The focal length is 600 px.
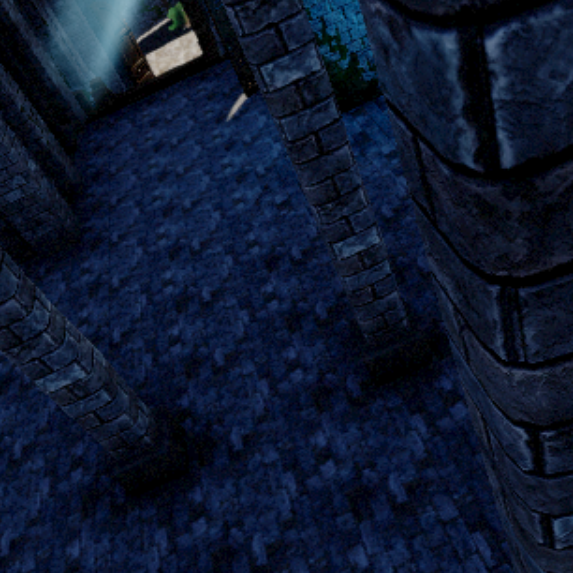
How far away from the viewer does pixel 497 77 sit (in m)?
0.76

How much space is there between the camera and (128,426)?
20.7ft

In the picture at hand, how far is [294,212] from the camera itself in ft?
33.3

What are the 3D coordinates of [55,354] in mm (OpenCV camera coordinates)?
(-2068, 665, 5654)

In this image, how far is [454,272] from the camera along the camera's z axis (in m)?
1.14

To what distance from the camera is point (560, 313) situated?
3.24ft

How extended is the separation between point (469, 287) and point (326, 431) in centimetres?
563

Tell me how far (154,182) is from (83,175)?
2.60 meters

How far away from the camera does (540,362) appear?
106 centimetres

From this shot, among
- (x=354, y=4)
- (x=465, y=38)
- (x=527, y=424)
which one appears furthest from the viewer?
(x=354, y=4)

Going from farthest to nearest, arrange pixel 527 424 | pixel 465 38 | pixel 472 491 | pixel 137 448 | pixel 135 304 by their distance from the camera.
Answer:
pixel 135 304, pixel 137 448, pixel 472 491, pixel 527 424, pixel 465 38

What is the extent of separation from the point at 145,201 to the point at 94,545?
296 inches

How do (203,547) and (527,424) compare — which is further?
(203,547)

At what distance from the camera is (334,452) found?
6.21 metres

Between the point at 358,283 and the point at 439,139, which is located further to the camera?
the point at 358,283

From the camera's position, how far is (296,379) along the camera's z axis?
7.26m

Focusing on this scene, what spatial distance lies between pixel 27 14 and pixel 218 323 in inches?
524

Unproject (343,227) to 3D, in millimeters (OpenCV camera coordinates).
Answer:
(540, -495, 5527)

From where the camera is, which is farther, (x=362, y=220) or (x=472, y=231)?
(x=362, y=220)

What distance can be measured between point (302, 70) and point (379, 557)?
162 inches

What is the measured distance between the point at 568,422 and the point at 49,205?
462 inches

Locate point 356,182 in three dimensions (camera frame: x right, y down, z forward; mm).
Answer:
(632, -856, 5329)

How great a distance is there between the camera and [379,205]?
9396 mm
